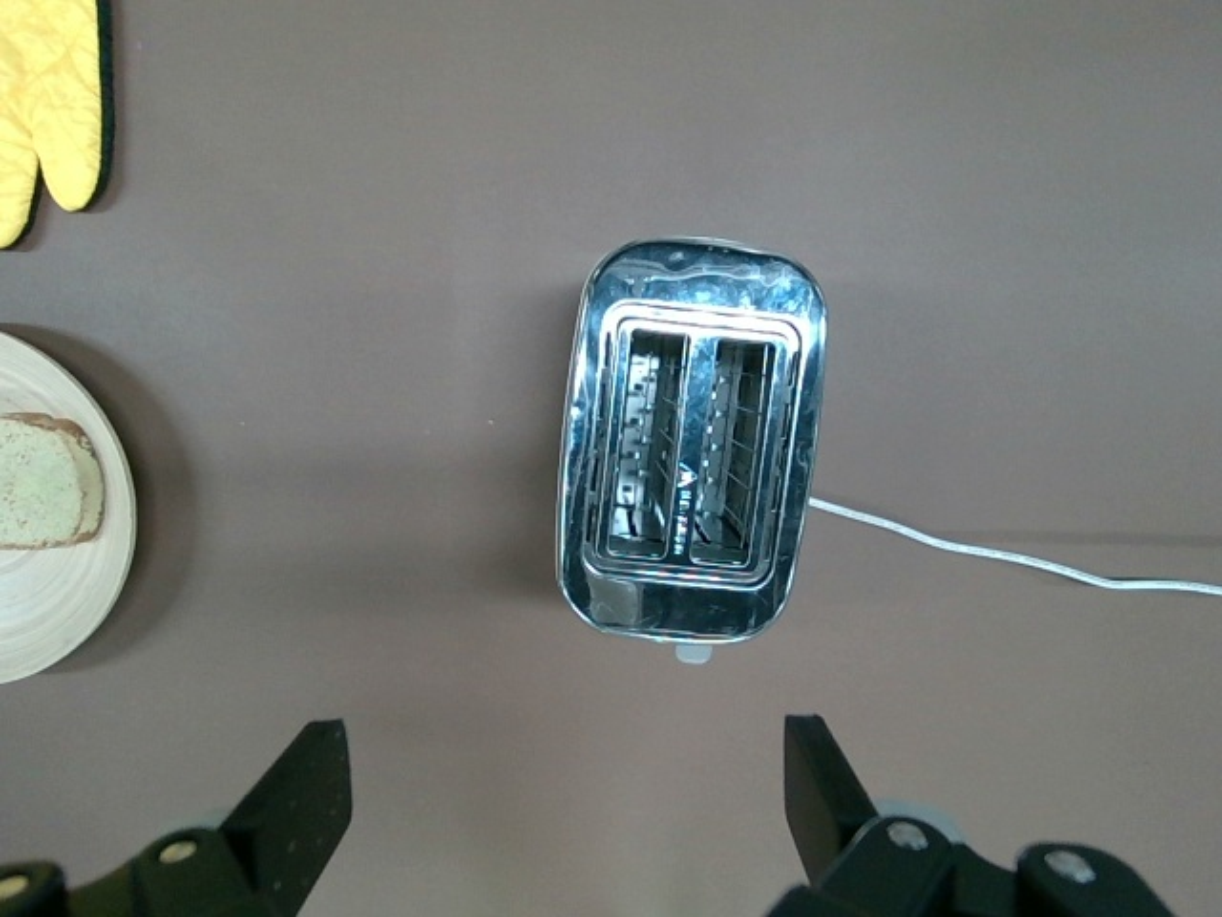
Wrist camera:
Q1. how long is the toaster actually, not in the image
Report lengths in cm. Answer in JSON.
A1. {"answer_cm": 25}

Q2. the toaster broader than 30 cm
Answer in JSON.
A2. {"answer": false}

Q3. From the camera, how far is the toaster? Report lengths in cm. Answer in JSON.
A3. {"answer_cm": 45}

